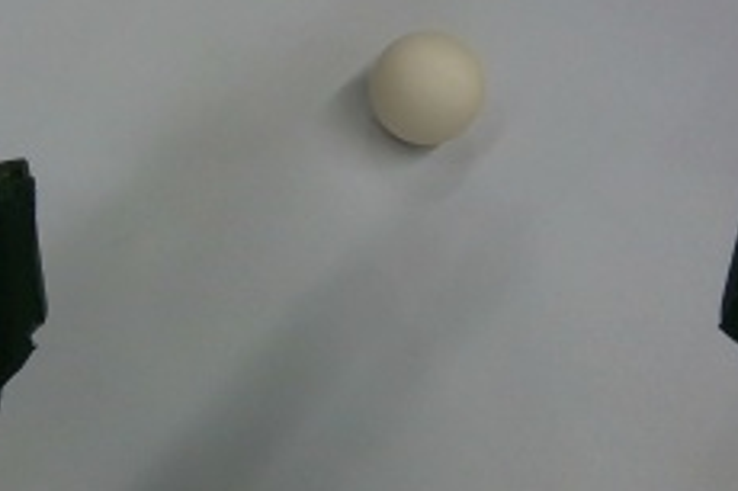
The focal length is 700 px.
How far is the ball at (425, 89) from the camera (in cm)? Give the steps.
True size ~ 4.1 cm
Edges: (367, 89), (486, 89)
Size in pixels = 486 - 367 = 119 px
Depth = focal length * true size / size in pixels = 700 * 4.1 / 119 = 24.1 cm
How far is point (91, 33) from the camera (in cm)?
27.6
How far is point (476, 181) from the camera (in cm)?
25.5
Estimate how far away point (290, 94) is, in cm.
26.8
